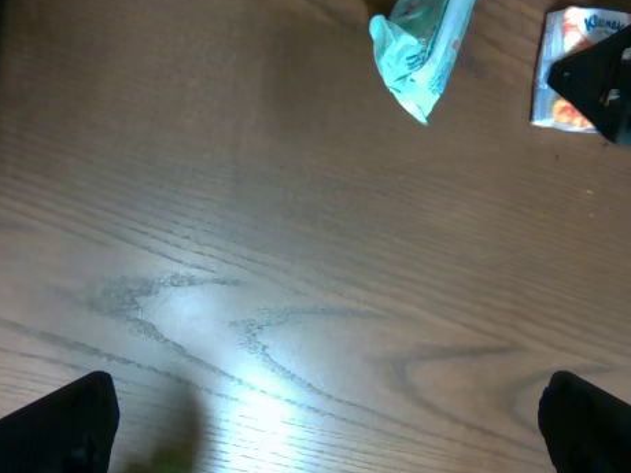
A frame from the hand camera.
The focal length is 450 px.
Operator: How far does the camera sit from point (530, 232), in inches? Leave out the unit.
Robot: 12.8
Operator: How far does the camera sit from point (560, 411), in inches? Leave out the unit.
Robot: 3.4
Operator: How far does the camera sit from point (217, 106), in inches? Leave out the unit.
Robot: 11.4
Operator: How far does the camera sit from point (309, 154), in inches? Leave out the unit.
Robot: 11.8
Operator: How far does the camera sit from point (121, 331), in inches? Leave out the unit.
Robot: 12.2
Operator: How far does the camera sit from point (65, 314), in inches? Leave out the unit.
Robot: 12.0
